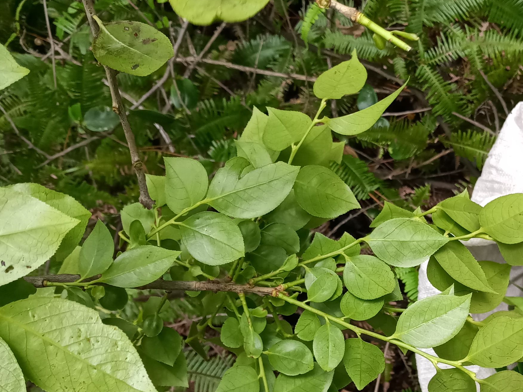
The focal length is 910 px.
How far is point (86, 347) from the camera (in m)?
0.425
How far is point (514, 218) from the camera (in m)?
0.535
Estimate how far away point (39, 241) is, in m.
0.417
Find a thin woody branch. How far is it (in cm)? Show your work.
Location: (171, 285)
Opposite edges: (27, 280), (283, 290)
Apparent size = √((283 − 27)² + (290 − 280)²) = 256 px
Physical size ≈ 15.0 cm
Distance from the camera = focal length × physical size / apparent size = 910 × 15.0 / 256 = 53.3 cm
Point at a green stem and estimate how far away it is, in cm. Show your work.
Location: (382, 336)
Opposite edges: (279, 296), (480, 379)
Apparent size = √((480 − 279)² + (379 − 296)²) = 217 px
Physical size ≈ 12.5 cm
Distance from the camera = focal length × physical size / apparent size = 910 × 12.5 / 217 = 52.4 cm
